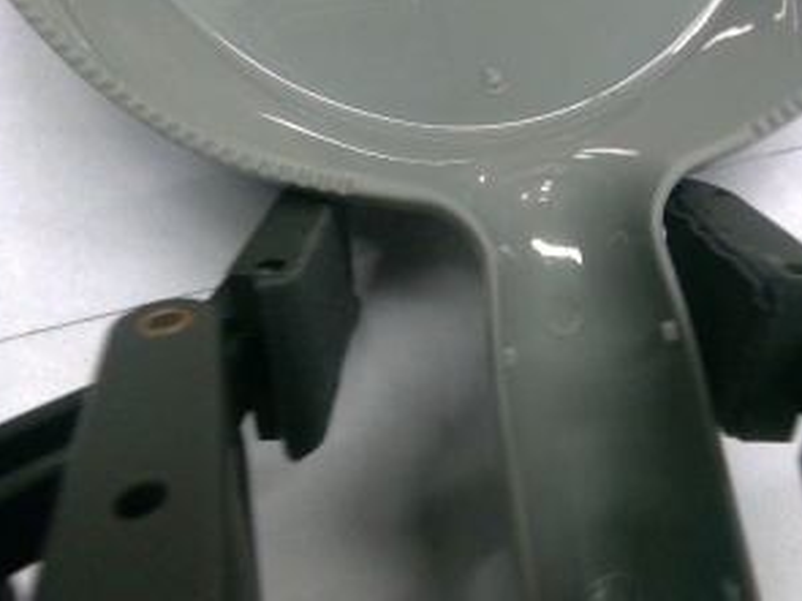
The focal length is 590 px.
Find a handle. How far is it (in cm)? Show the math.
Position in the image: (618, 479)
Opposite edges: (500, 409), (697, 372)
Size in pixels = sqrt((697 - 500)^2 + (409 - 372)^2) = 200 px
Actual size: about 3.0 cm
Distance from the camera = focal length * actual size / size in pixels = 590 * 3.0 / 200 = 8.8 cm
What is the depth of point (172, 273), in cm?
11.0
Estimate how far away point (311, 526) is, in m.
0.105
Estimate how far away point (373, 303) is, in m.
0.113
